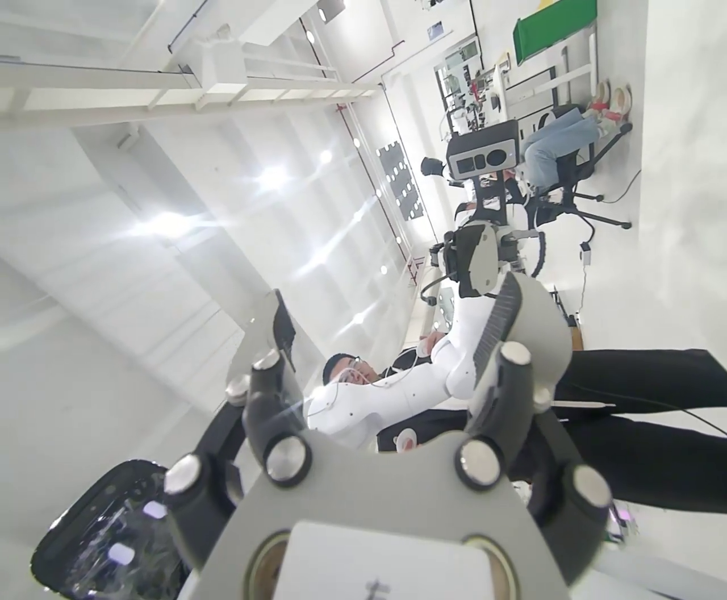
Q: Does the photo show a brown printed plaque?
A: no
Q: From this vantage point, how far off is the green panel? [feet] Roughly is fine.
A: 6
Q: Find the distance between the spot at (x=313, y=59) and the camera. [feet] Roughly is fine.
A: 19
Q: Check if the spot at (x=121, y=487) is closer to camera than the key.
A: no key in view
